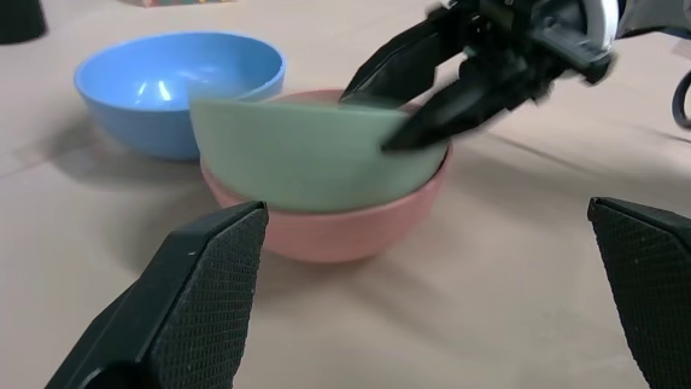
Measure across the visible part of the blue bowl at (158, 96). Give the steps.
Physical span ≈ 11.3 cm
Edge pixels: (82, 96), (270, 96)
Apparent span = 270 − 82 = 188 px
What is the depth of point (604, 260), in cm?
9.7
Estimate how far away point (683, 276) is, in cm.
7.1
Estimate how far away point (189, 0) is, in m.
0.614
